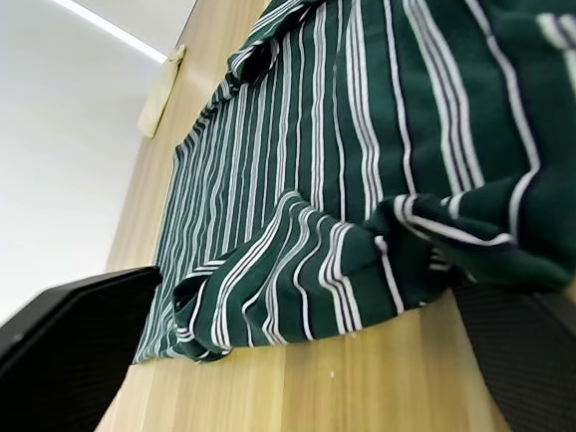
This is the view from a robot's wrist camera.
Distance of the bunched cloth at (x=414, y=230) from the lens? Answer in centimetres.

Depth: 9.1 centimetres.

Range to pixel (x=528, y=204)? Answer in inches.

Around 3.0 inches.

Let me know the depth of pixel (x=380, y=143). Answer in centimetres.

12.6 centimetres, roughly.

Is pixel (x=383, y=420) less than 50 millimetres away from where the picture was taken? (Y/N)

N.

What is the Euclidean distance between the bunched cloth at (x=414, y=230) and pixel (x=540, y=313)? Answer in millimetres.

roughly 39 millimetres

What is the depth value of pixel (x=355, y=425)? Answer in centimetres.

Roughly 10.3 centimetres from the viewpoint.

